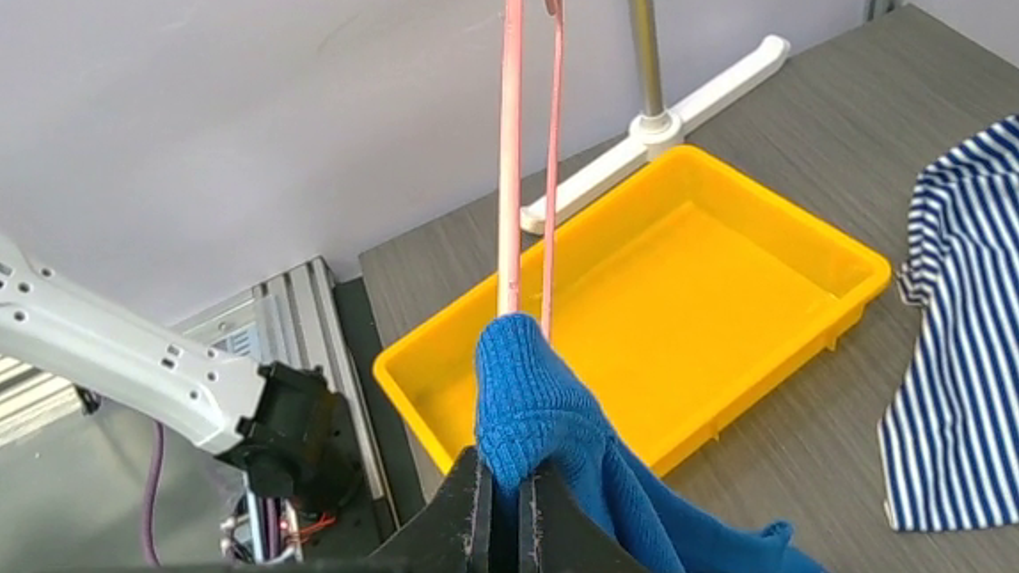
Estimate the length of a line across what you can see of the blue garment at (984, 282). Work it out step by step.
Physical size ≈ 29.7 cm
Opposite edges: (984, 132), (984, 527)
Apparent size = 527 − 132 = 395 px
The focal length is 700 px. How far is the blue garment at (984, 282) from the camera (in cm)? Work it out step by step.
Depth = focal length × physical size / apparent size = 700 × 29.7 / 395 = 52.6 cm
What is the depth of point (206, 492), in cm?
67.6
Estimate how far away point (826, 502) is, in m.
0.509
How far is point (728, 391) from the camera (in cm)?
51.1
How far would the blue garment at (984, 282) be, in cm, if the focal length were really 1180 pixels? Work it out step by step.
Depth = focal length × physical size / apparent size = 1180 × 29.7 / 395 = 88.7 cm
